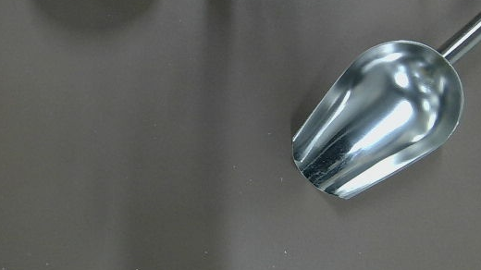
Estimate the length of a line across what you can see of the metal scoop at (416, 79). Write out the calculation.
Actual span ≈ 8.8 cm
Edge pixels: (394, 42), (449, 135)
Span in pixels = √((449 − 394)² + (135 − 42)²) = 108 px
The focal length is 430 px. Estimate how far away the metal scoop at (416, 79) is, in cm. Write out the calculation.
Distance from the camera = focal length × actual span ÷ span in pixels = 430 × 8.8 ÷ 108 = 35.0 cm
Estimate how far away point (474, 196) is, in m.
0.374
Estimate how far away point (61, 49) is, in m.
0.408
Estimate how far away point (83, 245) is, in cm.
38.7
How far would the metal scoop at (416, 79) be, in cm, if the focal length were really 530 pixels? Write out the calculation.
Distance from the camera = focal length × actual span ÷ span in pixels = 530 × 8.8 ÷ 108 = 43.2 cm
